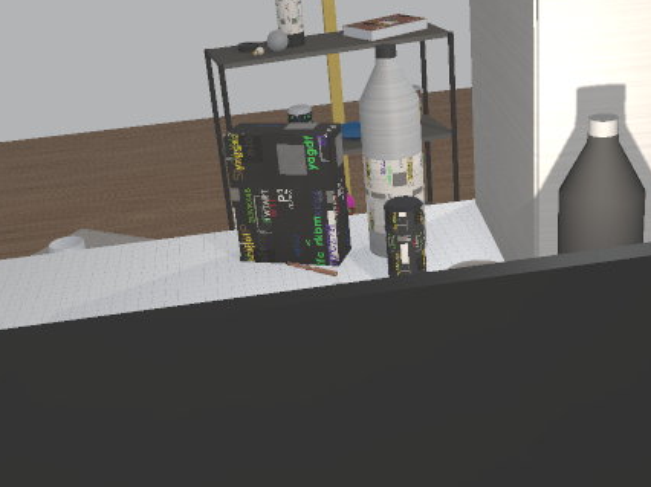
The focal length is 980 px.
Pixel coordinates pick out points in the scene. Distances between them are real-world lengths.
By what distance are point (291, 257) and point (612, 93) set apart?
556mm

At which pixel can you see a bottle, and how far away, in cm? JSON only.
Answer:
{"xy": [390, 142], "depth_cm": 141.1}

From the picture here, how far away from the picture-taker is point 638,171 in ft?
3.87

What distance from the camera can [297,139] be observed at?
1.41 m

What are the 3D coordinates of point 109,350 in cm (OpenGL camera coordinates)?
(-13.2, -6.5, -60.1)

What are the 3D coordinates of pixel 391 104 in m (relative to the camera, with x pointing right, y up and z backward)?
(0.094, 0.196, -1.392)

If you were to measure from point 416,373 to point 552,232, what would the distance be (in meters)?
0.62

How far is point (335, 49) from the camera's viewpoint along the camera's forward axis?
9.487 ft

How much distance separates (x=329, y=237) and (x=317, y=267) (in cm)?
4.9

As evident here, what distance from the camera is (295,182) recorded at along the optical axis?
1439mm

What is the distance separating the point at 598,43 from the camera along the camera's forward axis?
3.668 ft

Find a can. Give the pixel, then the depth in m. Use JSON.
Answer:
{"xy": [405, 235], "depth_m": 1.313}

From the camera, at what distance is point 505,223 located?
1.41 metres

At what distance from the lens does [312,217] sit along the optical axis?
145.4 centimetres

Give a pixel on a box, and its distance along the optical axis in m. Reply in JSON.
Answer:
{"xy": [289, 193], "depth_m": 1.450}

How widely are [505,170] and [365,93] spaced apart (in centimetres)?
22.6

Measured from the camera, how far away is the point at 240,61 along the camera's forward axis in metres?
2.83
